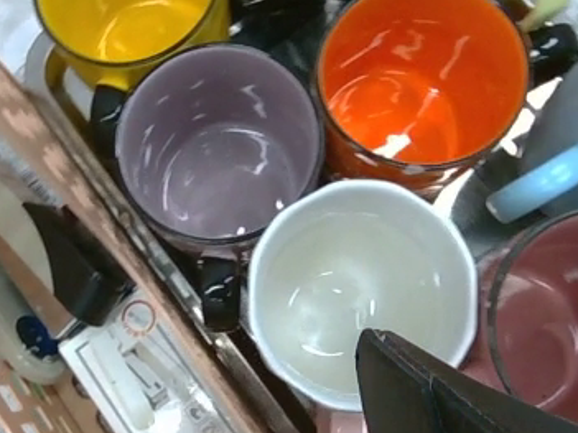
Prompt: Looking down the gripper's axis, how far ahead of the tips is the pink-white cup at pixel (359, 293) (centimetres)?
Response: 7.9 centimetres

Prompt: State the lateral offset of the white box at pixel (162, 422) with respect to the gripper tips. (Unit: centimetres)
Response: left by 1.0 centimetres

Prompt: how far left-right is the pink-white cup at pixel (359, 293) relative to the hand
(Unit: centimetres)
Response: right by 7.3 centimetres

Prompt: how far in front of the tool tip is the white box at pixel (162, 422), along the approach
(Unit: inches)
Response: 2.2 inches

